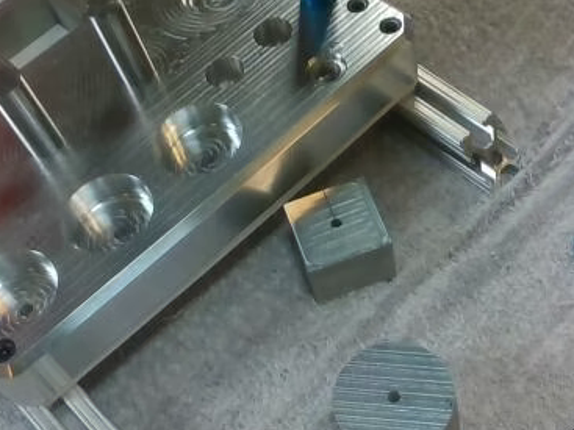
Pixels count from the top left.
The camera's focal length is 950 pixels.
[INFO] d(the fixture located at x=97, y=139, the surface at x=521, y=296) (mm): 205
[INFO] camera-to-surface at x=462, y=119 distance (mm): 457
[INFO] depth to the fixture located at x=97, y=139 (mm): 444
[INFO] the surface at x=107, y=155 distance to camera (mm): 438
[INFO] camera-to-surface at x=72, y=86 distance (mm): 465
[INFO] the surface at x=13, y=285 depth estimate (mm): 414
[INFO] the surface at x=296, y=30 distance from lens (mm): 457
